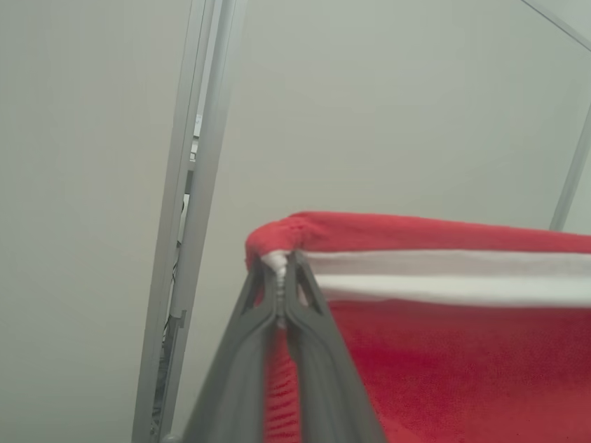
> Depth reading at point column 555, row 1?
Its depth is about 75.5cm.
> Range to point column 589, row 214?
Point column 589, row 214 sits about 91.7cm away.
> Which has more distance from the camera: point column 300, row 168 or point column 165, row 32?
It's point column 300, row 168.
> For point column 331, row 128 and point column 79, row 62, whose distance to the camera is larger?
That would be point column 331, row 128.
